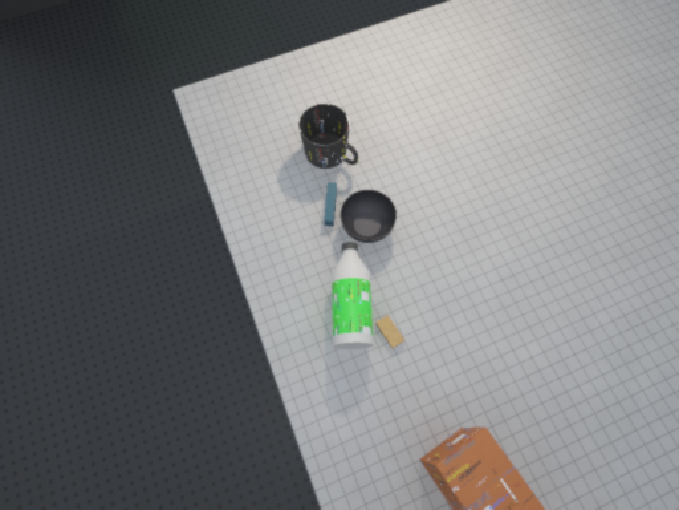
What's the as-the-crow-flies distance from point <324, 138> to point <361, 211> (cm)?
18.5 cm
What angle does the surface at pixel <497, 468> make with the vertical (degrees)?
90°
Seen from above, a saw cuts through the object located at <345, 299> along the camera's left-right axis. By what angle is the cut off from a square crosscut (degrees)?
0°
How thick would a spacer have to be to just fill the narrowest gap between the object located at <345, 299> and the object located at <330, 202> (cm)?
5.5 cm
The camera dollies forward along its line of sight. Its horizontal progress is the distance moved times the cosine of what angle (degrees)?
69°
